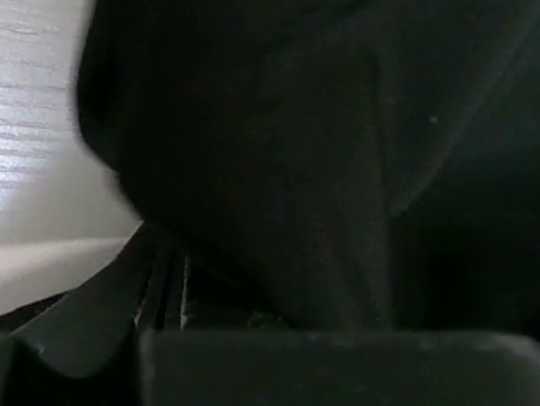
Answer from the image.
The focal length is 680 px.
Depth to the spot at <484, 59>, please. 11.8 centimeters
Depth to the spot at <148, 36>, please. 9.9 centimeters
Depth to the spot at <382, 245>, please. 15.2 centimeters
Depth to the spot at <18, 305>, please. 16.4 centimeters
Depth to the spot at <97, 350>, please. 7.4 centimeters
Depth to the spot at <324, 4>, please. 10.1 centimeters
